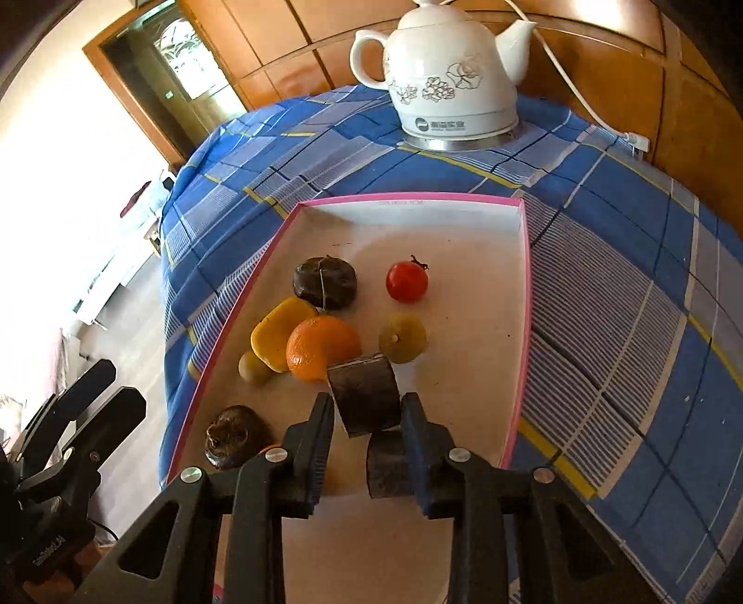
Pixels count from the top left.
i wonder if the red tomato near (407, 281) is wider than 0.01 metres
Yes
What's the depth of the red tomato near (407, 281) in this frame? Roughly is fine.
16 centimetres
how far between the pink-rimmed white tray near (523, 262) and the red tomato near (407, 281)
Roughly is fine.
7 centimetres
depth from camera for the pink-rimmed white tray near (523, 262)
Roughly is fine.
14 centimetres
